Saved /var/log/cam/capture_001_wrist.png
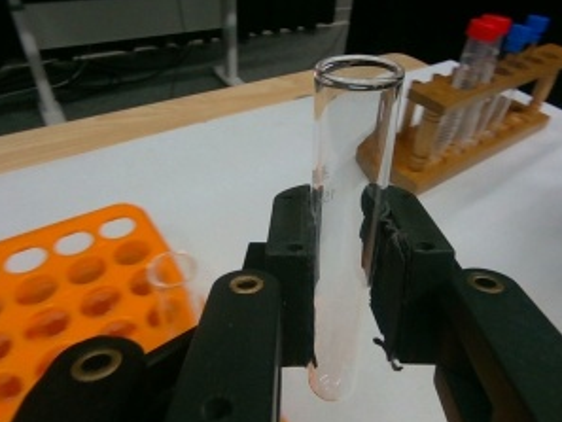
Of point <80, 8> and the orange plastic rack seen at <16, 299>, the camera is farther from point <80, 8>.
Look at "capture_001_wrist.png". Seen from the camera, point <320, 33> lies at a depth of 100.6 inches.
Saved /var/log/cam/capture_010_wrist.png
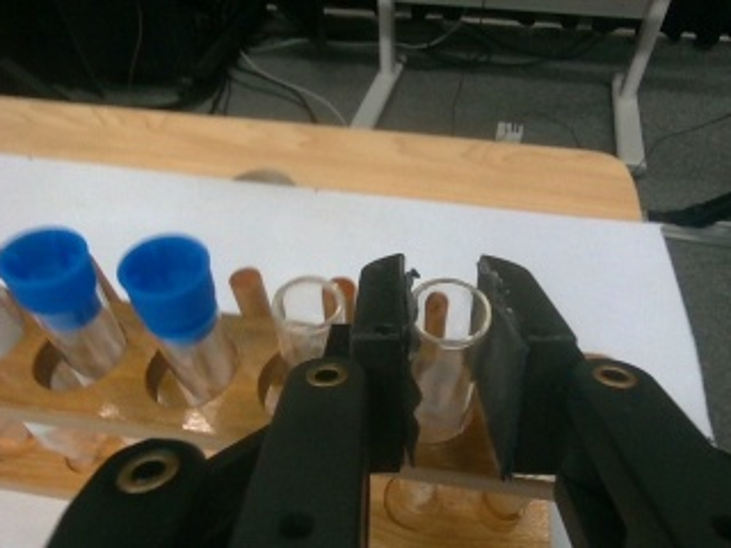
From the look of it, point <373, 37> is 72.9 inches from the camera.
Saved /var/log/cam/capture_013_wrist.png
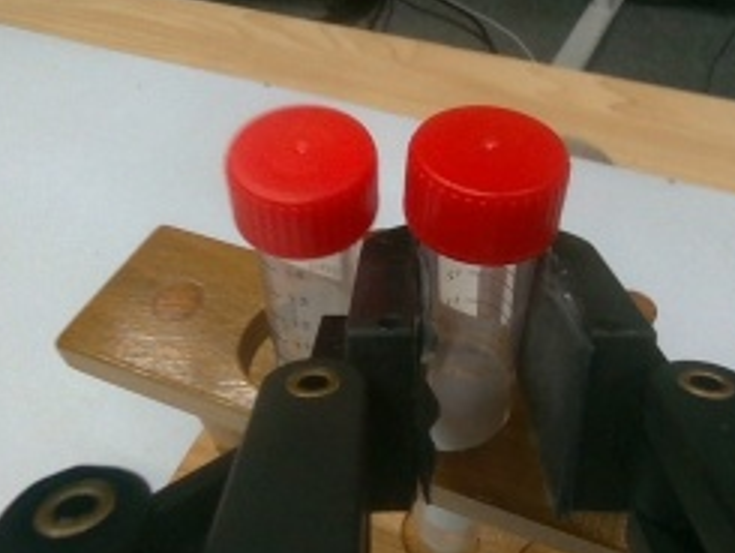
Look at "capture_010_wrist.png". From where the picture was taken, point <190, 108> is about 62.1 inches away.
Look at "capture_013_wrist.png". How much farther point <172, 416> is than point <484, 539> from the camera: 2.0 inches.
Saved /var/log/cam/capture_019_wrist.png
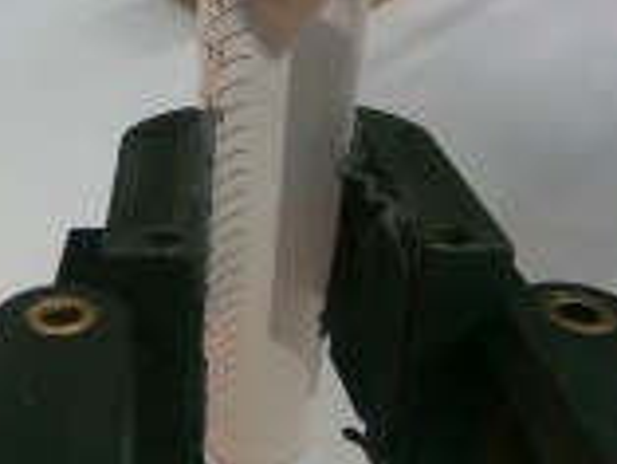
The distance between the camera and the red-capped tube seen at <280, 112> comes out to 3.1 inches.
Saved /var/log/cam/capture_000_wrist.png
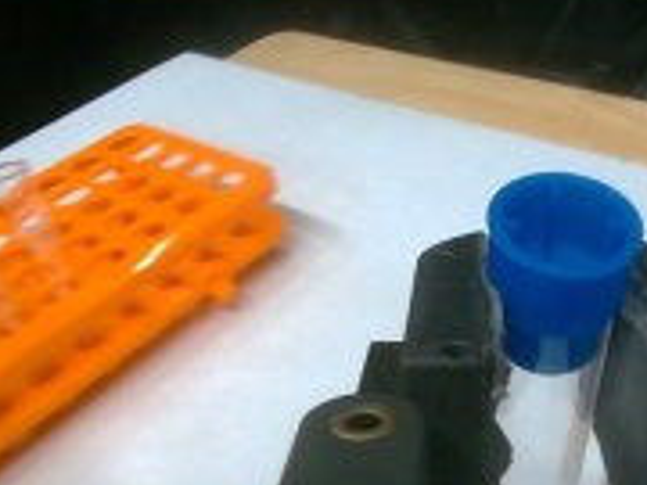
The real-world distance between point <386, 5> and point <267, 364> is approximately 56.5 inches.
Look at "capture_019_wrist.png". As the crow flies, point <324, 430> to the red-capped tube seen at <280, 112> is 6.5 inches.
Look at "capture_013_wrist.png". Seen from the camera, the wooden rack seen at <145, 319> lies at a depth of 5.1 inches.
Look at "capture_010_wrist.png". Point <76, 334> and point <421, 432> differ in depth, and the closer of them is point <421, 432>.
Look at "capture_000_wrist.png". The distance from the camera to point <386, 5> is 65.5 inches.
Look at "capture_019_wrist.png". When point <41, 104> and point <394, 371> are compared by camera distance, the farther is point <41, 104>.
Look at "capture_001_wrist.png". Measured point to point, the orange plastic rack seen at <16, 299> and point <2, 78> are 79.3 inches apart.
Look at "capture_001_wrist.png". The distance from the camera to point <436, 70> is 22.3 inches.
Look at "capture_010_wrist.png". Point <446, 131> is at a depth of 55.8 inches.
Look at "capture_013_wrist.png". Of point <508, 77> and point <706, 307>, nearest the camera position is point <706, 307>.
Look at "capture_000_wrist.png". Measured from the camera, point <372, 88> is 23.2 inches away.
